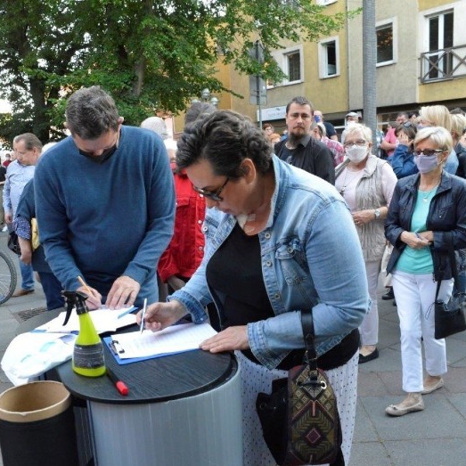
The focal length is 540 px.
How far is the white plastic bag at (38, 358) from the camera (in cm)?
190.9
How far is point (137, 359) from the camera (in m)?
1.913
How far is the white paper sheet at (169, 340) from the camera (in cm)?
197.7
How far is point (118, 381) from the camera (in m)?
1.522
